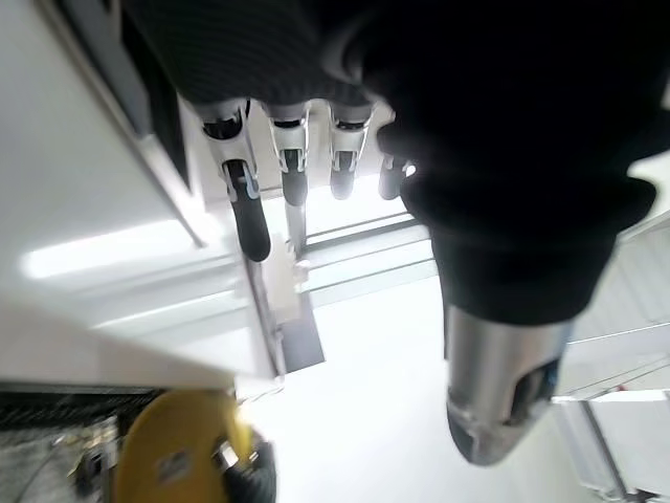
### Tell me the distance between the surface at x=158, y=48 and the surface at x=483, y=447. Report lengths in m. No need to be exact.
About 0.11 metres apart.

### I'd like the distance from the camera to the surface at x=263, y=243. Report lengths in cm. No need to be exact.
Around 15 centimetres.

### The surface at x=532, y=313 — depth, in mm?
Roughly 57 millimetres from the viewpoint.

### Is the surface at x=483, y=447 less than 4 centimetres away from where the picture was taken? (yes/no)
No

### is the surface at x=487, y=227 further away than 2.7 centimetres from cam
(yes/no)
Yes

